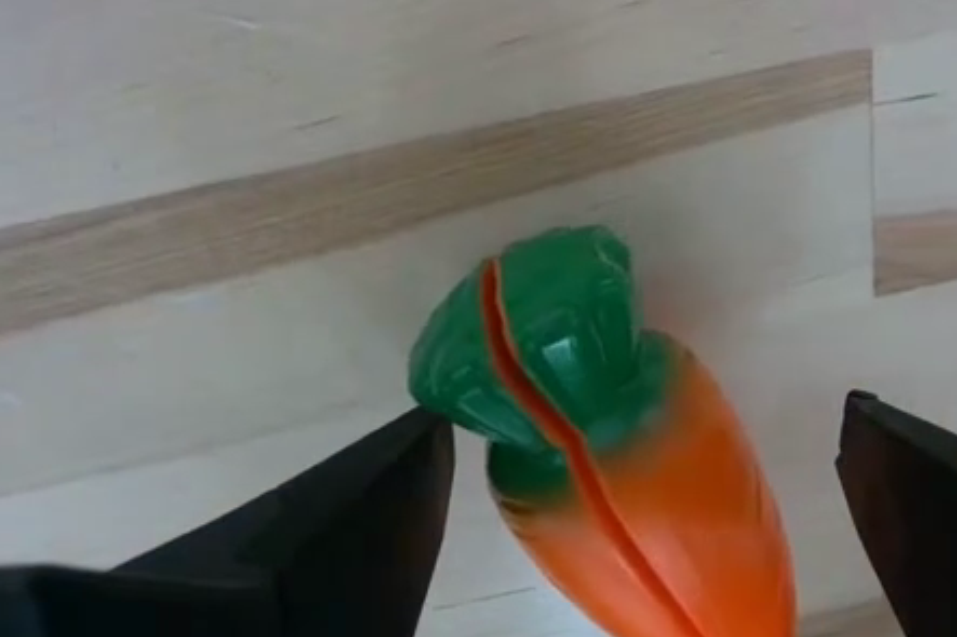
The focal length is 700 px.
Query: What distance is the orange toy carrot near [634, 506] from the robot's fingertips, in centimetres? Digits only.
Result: 1.9
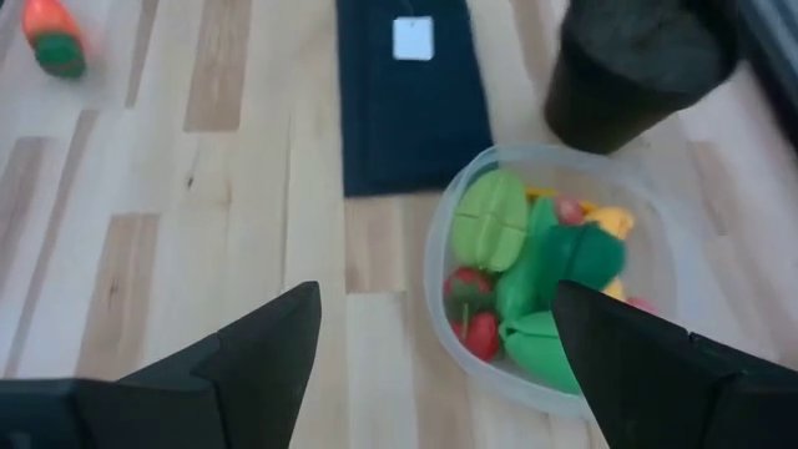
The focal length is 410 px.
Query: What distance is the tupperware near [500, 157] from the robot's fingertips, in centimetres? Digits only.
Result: 21.3
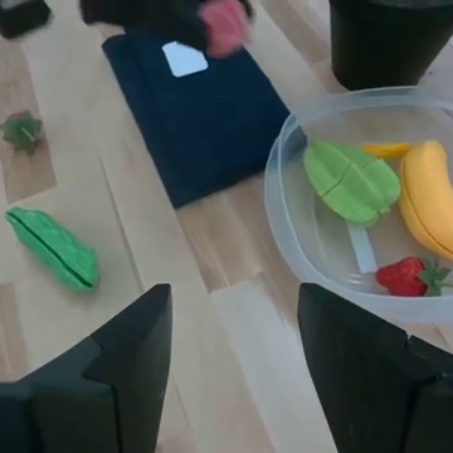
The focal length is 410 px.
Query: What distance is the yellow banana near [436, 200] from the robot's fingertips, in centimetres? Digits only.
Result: 23.1
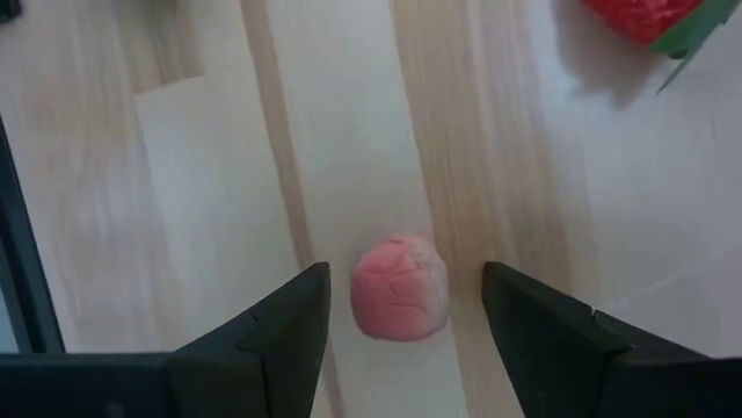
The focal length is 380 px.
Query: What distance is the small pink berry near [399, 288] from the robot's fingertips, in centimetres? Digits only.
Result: 1.3
